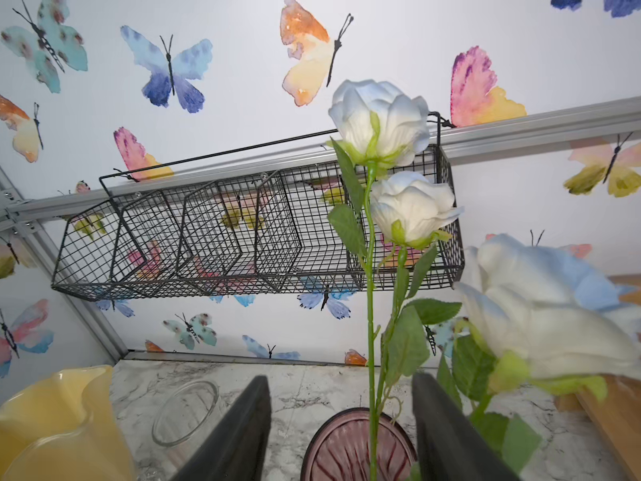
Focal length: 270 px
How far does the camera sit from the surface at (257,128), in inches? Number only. 16.5
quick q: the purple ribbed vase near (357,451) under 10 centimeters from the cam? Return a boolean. false
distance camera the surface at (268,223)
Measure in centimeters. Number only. 47.7
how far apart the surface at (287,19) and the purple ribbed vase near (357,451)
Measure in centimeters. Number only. 46.7
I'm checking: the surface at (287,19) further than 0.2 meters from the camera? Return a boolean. true
